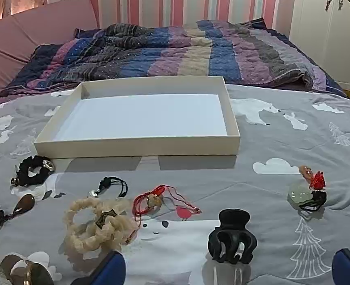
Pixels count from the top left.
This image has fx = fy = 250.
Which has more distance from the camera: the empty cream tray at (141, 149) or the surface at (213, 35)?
The surface at (213, 35) is the farther one.
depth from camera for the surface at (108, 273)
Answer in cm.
Close to 9.4 cm.
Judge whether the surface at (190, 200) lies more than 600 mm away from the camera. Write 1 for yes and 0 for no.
0
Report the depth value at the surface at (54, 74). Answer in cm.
148.4 cm from the camera.
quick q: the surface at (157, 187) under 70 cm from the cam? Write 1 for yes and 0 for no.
1
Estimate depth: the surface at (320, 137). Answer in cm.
Roughly 39.5 cm from the viewpoint.
